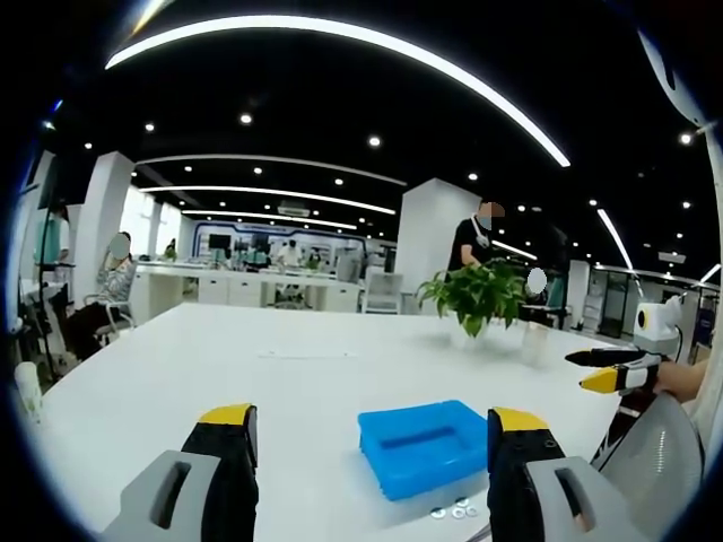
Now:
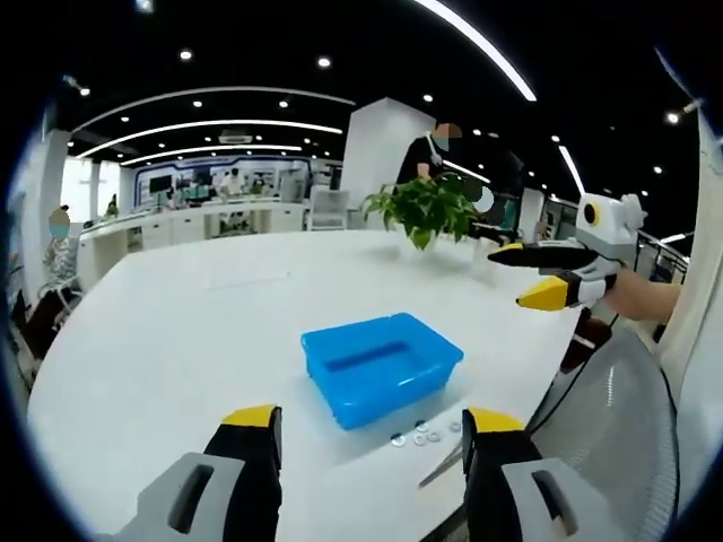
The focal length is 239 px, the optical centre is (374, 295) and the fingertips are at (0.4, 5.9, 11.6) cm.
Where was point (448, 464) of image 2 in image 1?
[482, 535]
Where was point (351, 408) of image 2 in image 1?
[398, 481]
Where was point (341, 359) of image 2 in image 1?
[394, 439]
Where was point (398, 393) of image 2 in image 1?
[442, 471]
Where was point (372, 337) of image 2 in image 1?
[423, 420]
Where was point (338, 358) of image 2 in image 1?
[391, 438]
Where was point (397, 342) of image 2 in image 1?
[446, 427]
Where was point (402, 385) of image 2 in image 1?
[447, 465]
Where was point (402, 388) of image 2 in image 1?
[447, 468]
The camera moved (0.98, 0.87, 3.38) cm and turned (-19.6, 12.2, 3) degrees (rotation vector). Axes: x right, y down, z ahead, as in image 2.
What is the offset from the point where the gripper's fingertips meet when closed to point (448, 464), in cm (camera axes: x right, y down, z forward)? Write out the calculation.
In image 1: (482, 535)
Lens distortion: too large to triangulate
Depth by eye ~ 18.4 cm
Right of the camera ~ 7.3 cm
Down from the camera ~ 16.7 cm
From the fingertips = (right, down, depth) - fingertips = (7.3, 16.7, 18.4) - (0.4, 5.9, 11.6) = (6.9, 10.8, 6.8) cm
Is that point where the fingertips would close? no
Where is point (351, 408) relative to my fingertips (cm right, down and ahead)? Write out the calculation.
In image 1: (398, 481)
Lens distortion: too large to triangulate
Depth by eye ~ 19.6 cm
Right of the camera ~ -2.0 cm
Down from the camera ~ 10.1 cm
From the fingertips = (right, down, depth) - fingertips = (-2.0, 10.1, 19.6) - (0.4, 5.9, 11.6) = (-2.4, 4.2, 8.0) cm
Is that point where the fingertips would close? no
